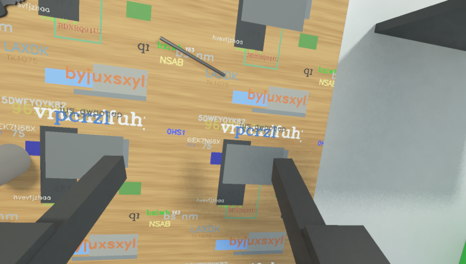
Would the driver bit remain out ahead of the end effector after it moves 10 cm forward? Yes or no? yes
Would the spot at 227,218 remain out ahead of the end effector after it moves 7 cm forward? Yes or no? yes
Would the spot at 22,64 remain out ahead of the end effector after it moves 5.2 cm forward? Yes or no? yes
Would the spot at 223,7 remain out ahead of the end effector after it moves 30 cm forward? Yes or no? no
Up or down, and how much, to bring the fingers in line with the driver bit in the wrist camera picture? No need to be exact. up by 5 cm
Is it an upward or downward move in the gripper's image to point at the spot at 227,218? down
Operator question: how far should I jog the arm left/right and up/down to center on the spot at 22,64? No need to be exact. left by 18 cm, up by 4 cm
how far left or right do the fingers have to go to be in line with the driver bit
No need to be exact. left by 2 cm
